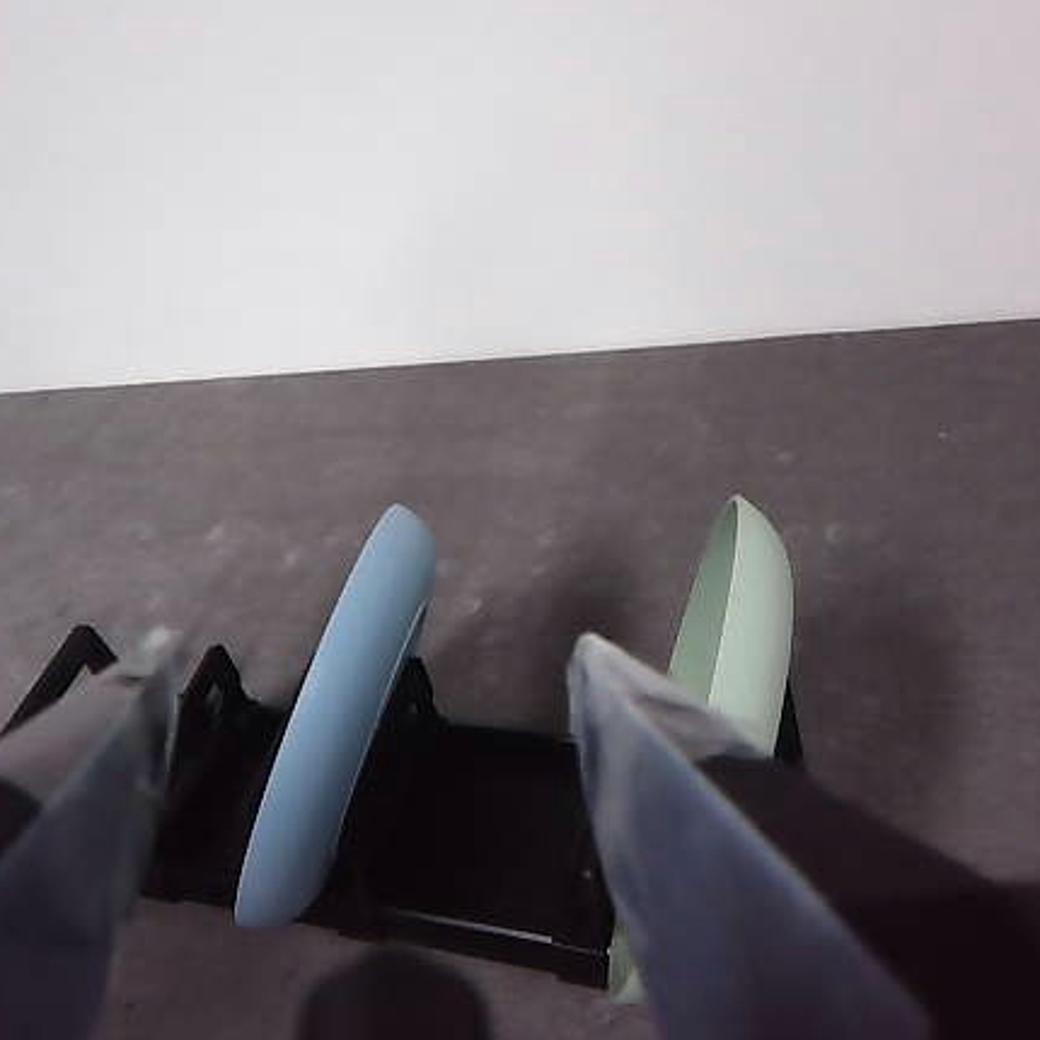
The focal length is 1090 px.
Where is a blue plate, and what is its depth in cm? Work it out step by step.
Pixel: (337, 705)
Edges: (260, 924), (413, 514)
Apparent size = √((413 − 260)² + (924 − 514)²) = 438 px
Physical size ≈ 17.9 cm
Distance = focal length × physical size ÷ apparent size = 1090 × 17.9 ÷ 438 = 44.5 cm
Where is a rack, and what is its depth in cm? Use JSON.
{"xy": [477, 825], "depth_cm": 54.0}
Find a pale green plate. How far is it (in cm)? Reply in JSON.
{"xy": [734, 610], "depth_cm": 35.7}
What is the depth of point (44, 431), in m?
1.012
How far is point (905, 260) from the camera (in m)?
0.709
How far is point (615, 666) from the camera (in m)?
0.121
